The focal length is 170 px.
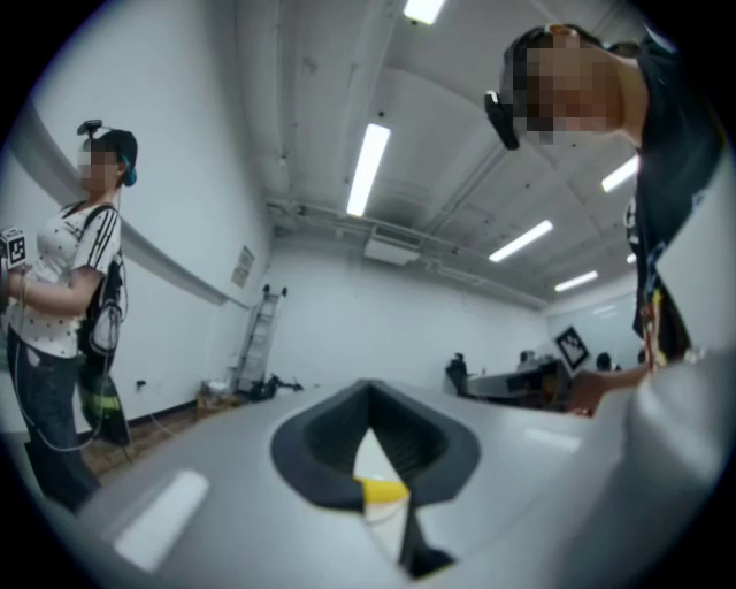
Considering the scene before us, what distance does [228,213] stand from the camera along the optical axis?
1558 millimetres

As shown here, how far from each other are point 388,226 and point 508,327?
171.58 inches

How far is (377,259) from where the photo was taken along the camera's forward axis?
3575 millimetres

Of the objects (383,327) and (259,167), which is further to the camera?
(383,327)

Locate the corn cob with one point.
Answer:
[383, 489]

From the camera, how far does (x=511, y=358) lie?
12.567 feet

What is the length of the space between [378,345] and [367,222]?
2.25 m

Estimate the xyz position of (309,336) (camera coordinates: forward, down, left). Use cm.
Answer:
(279.7, 71.1, 101.3)

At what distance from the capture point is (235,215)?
170.2 cm

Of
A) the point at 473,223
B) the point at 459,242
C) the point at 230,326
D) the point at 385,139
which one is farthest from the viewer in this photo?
the point at 459,242

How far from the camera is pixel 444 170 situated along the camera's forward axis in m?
2.05

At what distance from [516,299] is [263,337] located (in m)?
6.70

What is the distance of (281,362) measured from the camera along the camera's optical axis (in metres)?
2.54

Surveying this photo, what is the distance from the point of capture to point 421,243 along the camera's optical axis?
2.92m

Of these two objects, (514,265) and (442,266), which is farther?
(514,265)

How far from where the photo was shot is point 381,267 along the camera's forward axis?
11.640ft

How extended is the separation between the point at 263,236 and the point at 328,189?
1338 mm

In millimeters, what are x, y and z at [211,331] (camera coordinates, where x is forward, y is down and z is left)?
(1696, 469, 1985)
